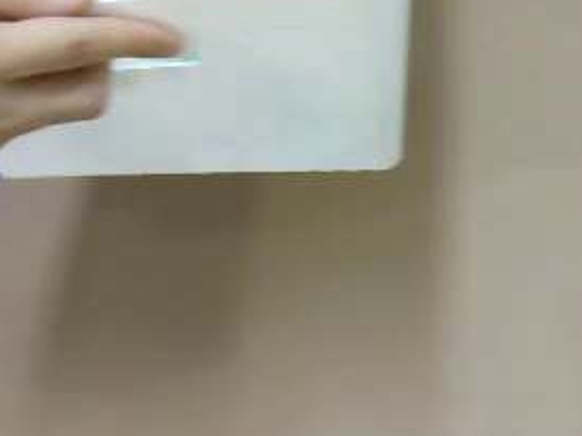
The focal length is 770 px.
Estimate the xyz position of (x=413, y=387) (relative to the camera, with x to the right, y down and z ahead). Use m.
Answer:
(0.078, 0.109, 0.487)

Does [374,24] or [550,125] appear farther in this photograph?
[550,125]

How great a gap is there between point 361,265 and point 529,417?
158 millimetres

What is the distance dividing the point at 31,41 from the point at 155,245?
312mm

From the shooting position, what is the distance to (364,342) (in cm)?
51.1

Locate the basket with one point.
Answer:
(267, 71)

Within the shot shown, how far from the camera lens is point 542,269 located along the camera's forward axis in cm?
51.1

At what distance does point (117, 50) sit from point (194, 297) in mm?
281

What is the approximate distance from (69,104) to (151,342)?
26.7cm

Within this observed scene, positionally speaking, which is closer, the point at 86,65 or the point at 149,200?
the point at 86,65

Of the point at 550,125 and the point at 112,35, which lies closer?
the point at 112,35

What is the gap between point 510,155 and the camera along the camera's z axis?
56.4cm

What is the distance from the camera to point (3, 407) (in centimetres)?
54.2

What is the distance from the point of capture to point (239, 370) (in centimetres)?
51.9

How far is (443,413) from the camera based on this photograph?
18.65 inches

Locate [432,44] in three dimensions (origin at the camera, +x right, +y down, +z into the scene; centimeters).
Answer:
(11.6, -14.8, 63.5)

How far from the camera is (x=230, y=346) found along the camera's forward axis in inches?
20.86

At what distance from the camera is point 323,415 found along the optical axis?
0.490 metres
